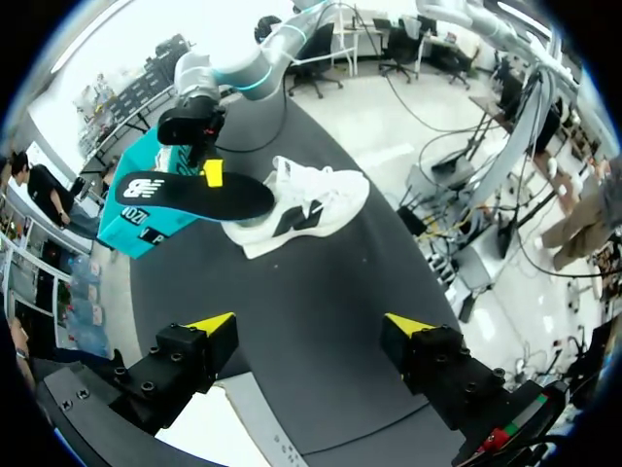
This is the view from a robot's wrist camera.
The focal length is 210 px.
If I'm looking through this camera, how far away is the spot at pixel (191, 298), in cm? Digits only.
37.9

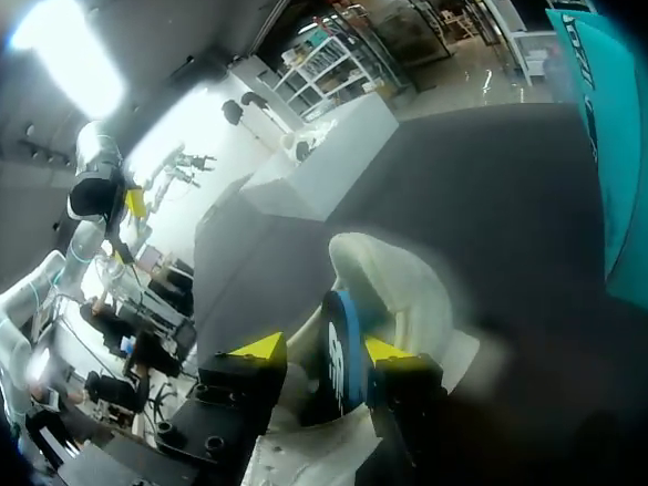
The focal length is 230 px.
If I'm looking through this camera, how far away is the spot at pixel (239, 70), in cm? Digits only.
368.7

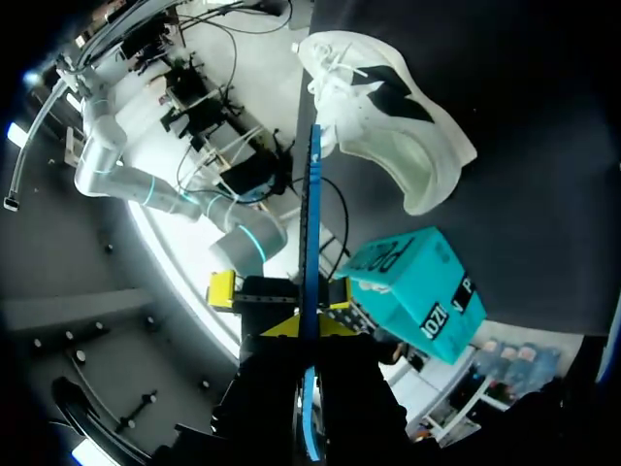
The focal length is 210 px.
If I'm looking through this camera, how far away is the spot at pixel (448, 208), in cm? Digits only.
28.9

